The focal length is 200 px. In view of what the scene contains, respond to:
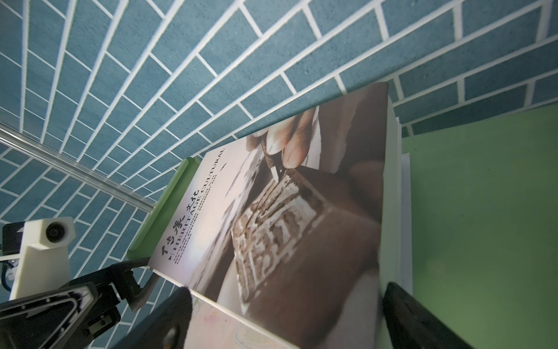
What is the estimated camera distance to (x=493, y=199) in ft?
0.477

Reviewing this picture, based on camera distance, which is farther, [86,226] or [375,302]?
[86,226]

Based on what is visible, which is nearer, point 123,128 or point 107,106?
point 107,106

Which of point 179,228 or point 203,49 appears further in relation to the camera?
point 203,49

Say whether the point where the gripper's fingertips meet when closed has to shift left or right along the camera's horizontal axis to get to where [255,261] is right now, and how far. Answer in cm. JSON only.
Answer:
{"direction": "left", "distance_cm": 1.8}

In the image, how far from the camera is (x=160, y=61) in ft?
0.969

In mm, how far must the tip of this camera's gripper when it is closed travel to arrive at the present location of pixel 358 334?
35

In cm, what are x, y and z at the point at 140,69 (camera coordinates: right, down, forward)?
(-22.7, -16.8, 31.2)

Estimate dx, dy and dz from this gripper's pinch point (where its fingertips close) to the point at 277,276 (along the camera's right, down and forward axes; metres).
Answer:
(-0.002, 0.002, 0.023)

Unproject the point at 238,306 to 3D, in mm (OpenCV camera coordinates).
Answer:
(-29, 72, 124)

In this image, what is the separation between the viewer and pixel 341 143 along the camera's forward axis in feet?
0.458

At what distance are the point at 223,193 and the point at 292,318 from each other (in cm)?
14.4

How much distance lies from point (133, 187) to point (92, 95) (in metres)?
0.383

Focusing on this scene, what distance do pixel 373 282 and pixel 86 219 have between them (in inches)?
33.39

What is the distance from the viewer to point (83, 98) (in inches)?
15.24

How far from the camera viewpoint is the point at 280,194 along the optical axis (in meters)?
0.153

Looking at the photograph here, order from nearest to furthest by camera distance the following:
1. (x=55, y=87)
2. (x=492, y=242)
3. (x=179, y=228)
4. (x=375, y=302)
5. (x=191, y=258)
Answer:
(x=375, y=302) → (x=492, y=242) → (x=191, y=258) → (x=179, y=228) → (x=55, y=87)

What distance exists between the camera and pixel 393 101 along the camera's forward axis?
0.280 m

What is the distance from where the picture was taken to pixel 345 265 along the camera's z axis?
9.7cm

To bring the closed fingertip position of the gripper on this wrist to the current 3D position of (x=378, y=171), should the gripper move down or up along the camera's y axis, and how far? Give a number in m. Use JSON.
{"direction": "up", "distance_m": 0.056}

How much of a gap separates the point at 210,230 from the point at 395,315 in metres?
0.161

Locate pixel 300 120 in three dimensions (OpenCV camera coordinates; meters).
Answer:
(0.017, -0.055, 0.188)

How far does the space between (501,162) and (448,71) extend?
0.469 ft

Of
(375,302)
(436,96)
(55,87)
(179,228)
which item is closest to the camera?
(375,302)

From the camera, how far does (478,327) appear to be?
118 millimetres

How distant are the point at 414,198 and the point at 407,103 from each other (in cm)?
16.4

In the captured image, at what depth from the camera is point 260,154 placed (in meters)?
0.204
